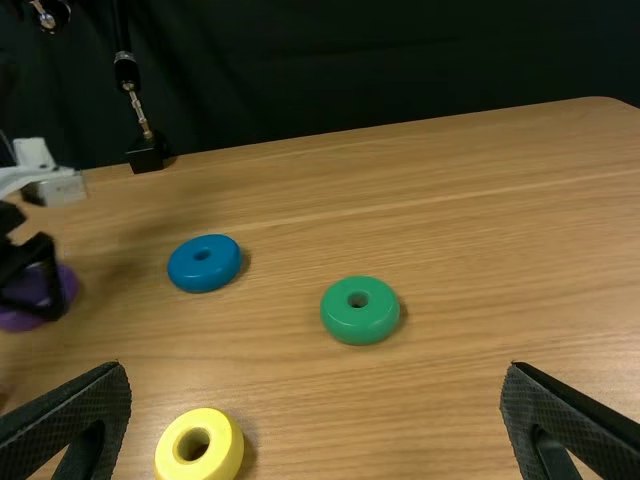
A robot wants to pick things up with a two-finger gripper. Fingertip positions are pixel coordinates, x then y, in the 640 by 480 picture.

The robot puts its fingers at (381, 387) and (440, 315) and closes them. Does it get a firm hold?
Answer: No

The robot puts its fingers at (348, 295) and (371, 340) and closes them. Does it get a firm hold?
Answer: No

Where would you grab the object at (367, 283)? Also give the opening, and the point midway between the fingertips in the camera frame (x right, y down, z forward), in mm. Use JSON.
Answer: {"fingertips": [[307, 320], [413, 313]], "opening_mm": 79, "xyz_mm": [34, 56, 291]}

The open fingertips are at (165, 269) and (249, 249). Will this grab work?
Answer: Yes

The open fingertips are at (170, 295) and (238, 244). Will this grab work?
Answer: Yes

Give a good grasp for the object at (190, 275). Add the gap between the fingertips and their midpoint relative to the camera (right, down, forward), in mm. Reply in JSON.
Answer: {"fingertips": [[159, 285], [251, 251]], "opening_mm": 88, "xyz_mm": [-100, 24, 363]}

